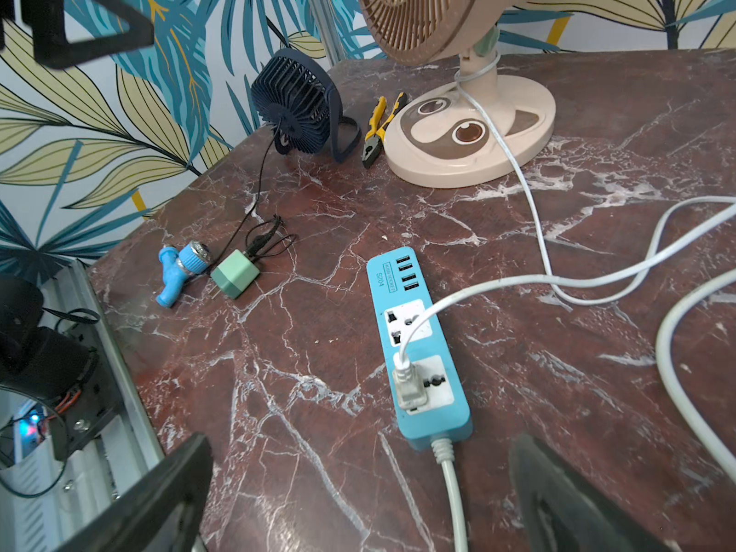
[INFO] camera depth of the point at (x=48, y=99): 0.48 m
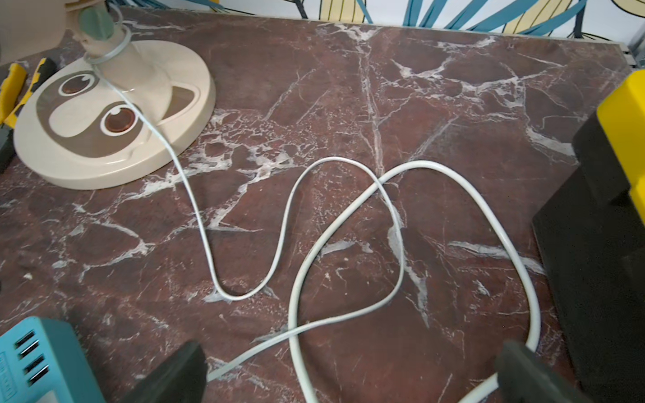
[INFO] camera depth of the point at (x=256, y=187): 0.33 m
